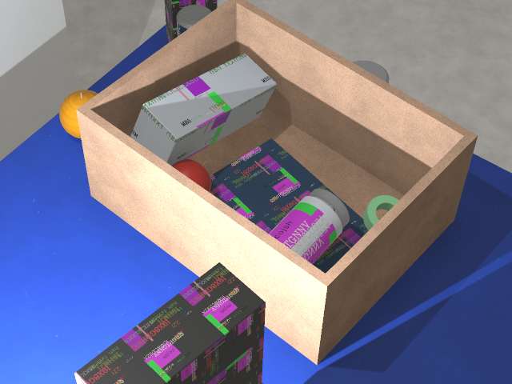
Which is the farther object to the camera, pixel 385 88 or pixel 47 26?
pixel 47 26

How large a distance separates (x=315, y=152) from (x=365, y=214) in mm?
162

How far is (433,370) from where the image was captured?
1.214 meters

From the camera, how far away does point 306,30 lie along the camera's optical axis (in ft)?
8.363

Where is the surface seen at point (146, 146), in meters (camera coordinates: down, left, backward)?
(-0.059, 0.145, -1.312)

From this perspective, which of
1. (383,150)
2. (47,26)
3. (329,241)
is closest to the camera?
(329,241)

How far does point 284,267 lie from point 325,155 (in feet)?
1.118

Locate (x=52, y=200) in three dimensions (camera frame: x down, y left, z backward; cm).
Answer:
(1.2, 28.0, -137.1)

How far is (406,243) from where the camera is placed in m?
1.237

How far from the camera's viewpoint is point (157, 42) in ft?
5.178

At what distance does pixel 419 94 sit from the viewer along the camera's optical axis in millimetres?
2409

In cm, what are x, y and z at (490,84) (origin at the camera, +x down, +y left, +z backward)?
(-26.3, -57.3, -243.5)

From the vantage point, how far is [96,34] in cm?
252.2

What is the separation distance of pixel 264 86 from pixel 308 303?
0.371 meters

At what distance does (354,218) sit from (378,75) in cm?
20.1

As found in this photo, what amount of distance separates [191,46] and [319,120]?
0.691 feet

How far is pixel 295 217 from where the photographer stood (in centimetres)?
123.8

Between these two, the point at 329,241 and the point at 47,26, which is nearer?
the point at 329,241

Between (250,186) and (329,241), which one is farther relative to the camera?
(250,186)

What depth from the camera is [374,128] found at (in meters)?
1.342

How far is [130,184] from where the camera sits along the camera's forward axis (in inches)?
49.95

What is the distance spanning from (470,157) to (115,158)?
0.447m

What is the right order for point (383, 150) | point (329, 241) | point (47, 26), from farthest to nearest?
1. point (47, 26)
2. point (383, 150)
3. point (329, 241)
